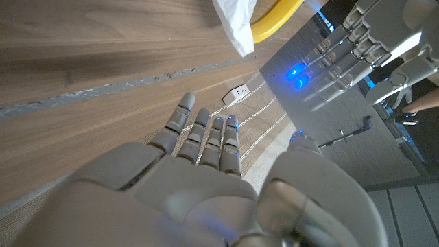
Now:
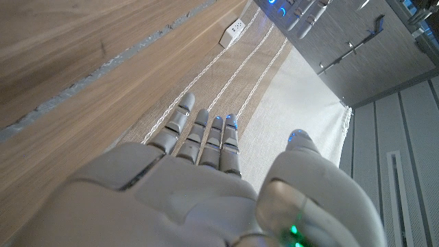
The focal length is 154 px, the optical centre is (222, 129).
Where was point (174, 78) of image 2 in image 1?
[165, 121]
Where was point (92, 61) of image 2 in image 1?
[45, 88]
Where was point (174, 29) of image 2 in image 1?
[174, 78]
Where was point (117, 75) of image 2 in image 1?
[85, 108]
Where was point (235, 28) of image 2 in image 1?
[240, 91]
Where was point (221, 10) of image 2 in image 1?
[229, 74]
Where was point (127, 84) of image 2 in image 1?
[98, 119]
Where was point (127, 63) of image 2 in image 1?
[103, 98]
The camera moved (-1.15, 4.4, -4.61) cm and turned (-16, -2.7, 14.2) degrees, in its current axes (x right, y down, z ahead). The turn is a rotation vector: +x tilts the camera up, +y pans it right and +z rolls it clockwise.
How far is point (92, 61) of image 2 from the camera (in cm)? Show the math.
Same point in image 1: (45, 88)
Lens distortion: small, but non-square pixels can throw off triangulation
Depth ≈ 19.8 cm
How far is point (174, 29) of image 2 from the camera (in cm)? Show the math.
Same point in image 1: (174, 78)
Lens distortion: small, but non-square pixels can throw off triangulation
Depth ≈ 32.9 cm
